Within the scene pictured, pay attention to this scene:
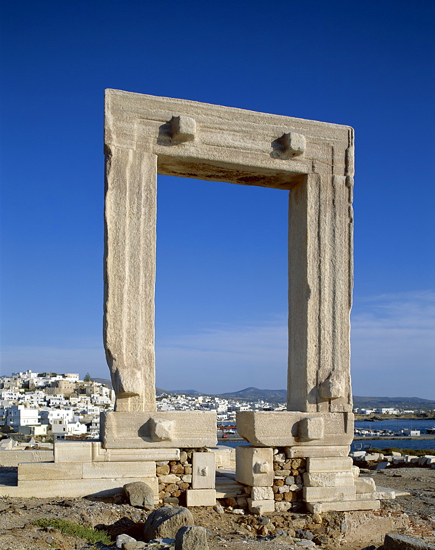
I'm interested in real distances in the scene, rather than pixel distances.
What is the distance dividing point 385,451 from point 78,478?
12594 millimetres

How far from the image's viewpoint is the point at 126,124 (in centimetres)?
735

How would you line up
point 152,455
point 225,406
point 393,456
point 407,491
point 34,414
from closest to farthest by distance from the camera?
point 152,455
point 407,491
point 393,456
point 34,414
point 225,406

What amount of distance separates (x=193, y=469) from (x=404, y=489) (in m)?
4.45

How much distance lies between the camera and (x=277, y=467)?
24.5ft

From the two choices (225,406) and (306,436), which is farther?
(225,406)

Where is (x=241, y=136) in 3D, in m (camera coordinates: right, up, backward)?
(0.34, 1.93, -7.83)

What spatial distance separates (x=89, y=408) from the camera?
4903 centimetres

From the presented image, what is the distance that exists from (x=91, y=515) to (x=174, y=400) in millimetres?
55514

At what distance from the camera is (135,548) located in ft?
16.1

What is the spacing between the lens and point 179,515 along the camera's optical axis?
17.9 feet

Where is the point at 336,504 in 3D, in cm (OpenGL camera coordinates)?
(158, -303, -746)

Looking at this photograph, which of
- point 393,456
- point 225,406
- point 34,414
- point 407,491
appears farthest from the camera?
point 225,406

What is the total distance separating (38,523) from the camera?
535cm

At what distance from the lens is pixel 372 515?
24.6ft

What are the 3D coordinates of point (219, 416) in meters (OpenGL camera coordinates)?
(0.16, -9.11, -36.38)

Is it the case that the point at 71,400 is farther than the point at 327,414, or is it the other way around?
the point at 71,400

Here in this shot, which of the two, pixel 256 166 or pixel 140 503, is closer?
pixel 140 503

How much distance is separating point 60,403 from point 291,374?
5039 centimetres

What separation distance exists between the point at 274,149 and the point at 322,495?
4.76 meters

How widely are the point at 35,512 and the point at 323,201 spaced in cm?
542

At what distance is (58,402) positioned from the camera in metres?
55.8

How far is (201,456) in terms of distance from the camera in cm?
706
